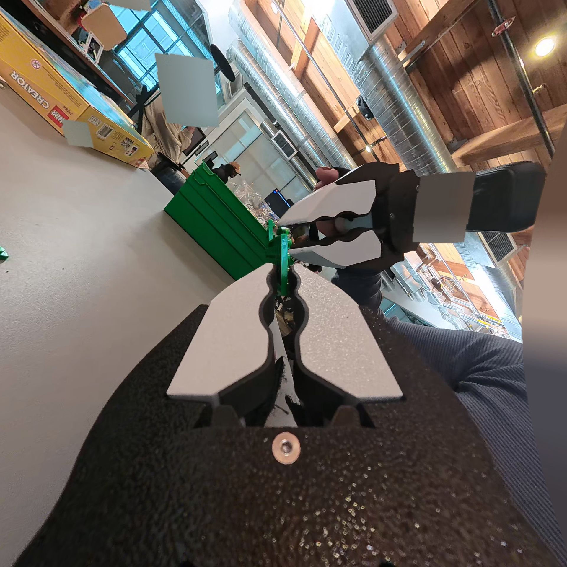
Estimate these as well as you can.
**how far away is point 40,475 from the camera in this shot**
9 centimeters

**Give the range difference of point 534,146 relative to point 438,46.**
-39 centimeters

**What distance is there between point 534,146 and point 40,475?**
323 centimeters

